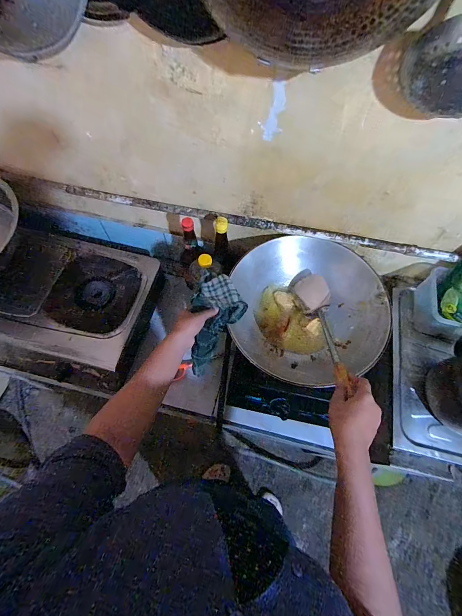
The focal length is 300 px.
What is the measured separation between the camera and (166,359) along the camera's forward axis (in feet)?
1.80

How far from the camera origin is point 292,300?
78.4 centimetres

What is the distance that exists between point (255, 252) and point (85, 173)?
1.585 feet

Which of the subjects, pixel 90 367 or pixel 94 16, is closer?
pixel 94 16

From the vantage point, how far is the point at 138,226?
0.90 meters

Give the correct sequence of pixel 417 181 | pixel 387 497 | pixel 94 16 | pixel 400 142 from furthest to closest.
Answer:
pixel 387 497
pixel 417 181
pixel 400 142
pixel 94 16

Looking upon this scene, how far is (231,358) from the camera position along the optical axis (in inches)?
31.17

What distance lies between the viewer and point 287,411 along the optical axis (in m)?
0.72

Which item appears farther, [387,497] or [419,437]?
[387,497]

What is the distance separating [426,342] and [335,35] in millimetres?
688

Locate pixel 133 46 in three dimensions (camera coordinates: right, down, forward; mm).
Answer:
(-158, -426, 485)

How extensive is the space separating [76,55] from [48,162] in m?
0.33

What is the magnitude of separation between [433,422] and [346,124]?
2.093 feet

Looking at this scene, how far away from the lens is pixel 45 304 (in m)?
0.81

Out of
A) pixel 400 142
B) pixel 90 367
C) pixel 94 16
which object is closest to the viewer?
pixel 94 16

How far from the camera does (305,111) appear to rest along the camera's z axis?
523 millimetres

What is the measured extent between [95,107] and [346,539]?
2.826 feet

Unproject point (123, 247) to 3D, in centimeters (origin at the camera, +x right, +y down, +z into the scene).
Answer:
(-36.9, -20.5, 101.8)

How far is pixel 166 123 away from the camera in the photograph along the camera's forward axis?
606 millimetres

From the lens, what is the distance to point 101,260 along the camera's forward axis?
2.768ft

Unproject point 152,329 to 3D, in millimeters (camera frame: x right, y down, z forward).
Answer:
(-239, 64, 902)

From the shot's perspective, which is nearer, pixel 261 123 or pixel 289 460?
pixel 261 123

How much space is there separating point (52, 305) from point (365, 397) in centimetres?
79.4
